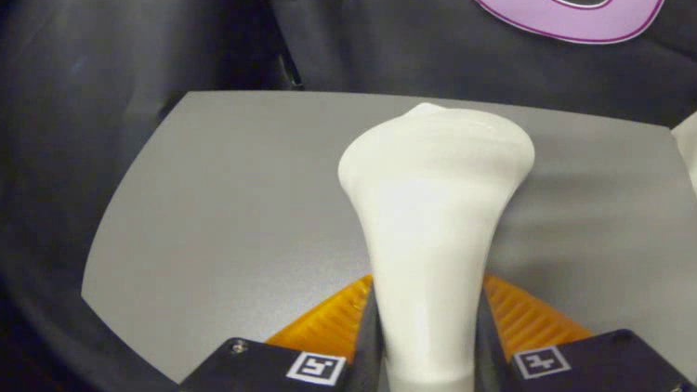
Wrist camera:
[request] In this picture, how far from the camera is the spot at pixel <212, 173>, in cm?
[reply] Somewhere near 29.7 centimeters.
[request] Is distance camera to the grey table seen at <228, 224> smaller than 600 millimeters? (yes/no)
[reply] yes
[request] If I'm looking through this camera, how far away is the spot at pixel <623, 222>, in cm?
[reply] It's about 16.4 centimeters away.
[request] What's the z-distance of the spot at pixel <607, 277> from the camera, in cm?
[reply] 15.0 centimeters or so.
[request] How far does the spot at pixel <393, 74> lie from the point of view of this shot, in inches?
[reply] Around 20.1 inches.
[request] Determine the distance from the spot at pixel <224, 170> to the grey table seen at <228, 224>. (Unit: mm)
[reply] I get 69 millimeters.
